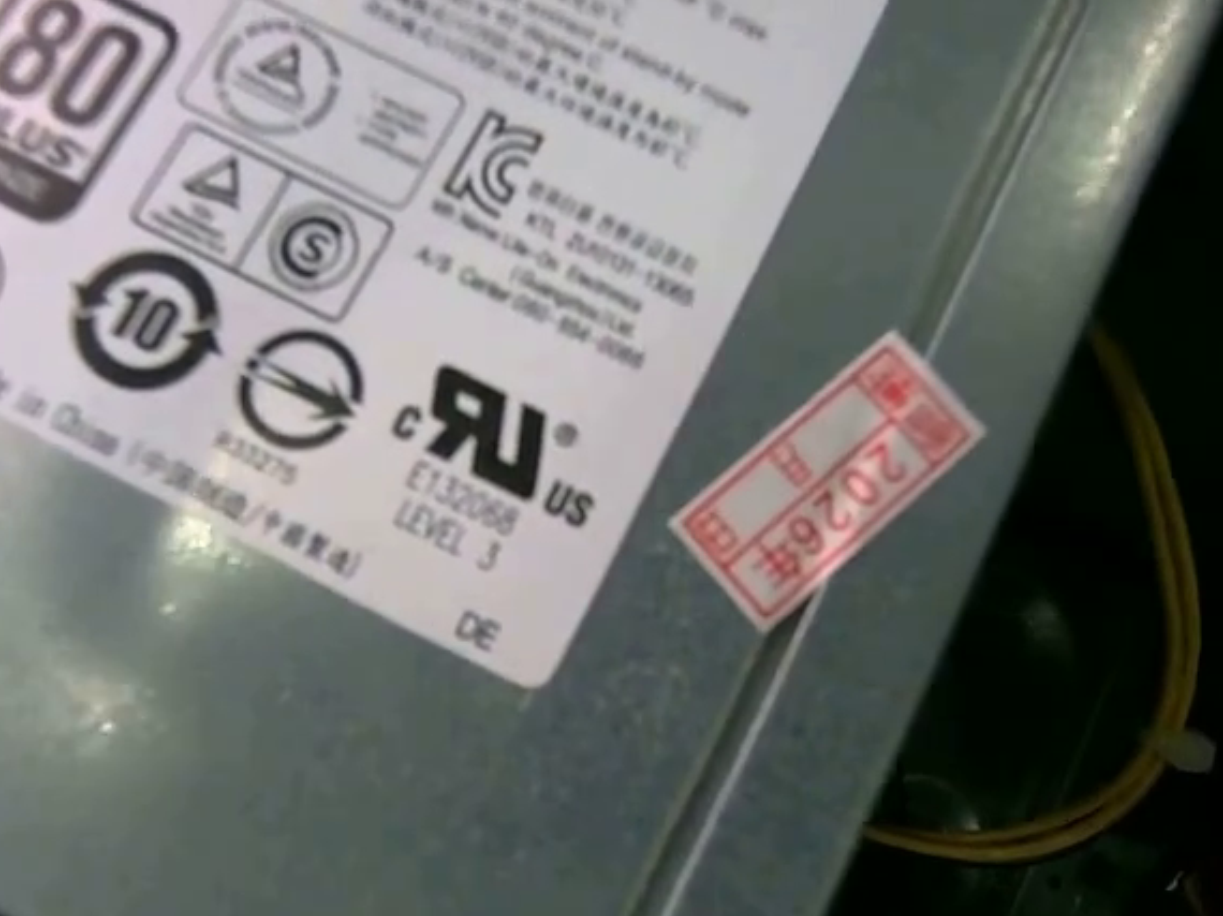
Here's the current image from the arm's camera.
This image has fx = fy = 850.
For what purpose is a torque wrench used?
A torque wrench is used to tighten a fastener to a specified torque.
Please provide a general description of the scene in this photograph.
The photograph is a close, tilted view of a grey metal casing that carries a large white label printed with certification marks and text. A smaller sticker with red print is attached across a groove in the metal. To the right, a bundle of yellow cable curves through a dark area.
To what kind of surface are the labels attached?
A grey metal surface
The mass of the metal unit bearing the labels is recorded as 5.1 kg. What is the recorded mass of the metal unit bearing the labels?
5.1 kg
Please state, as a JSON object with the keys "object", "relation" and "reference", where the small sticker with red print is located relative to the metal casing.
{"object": "small sticker with red print", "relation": "on", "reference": "metal casing"}
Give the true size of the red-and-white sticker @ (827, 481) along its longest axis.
15 millimeters
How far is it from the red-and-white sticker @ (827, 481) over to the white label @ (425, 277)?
22 millimeters
